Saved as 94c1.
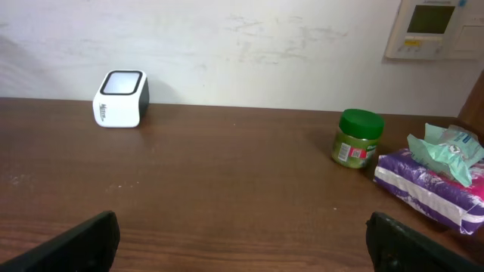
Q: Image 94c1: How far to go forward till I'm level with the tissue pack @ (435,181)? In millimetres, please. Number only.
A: 182
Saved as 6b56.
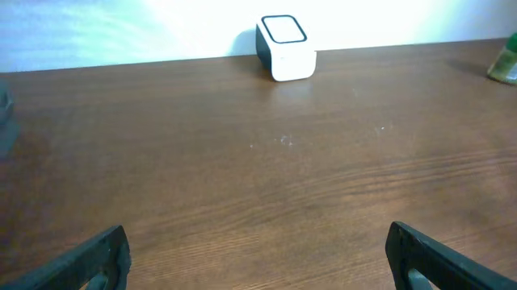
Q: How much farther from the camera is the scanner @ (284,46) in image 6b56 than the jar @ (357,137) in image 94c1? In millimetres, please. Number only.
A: 80
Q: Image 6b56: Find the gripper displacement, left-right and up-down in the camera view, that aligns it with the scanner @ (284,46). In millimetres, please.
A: right by 45, up by 25
